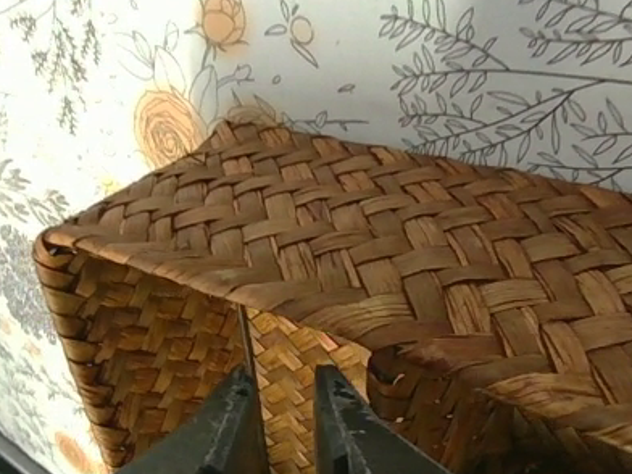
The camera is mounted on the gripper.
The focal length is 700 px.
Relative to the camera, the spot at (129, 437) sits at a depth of 23.4 cm.
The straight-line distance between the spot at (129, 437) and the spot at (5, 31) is 17.3 cm.
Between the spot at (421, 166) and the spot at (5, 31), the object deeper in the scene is the spot at (5, 31).
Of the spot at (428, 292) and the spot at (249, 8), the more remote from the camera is the spot at (249, 8).
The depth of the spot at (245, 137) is 21.5 cm.
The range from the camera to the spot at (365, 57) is 19.3 cm.
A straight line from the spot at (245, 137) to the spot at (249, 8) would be 3.7 cm long.
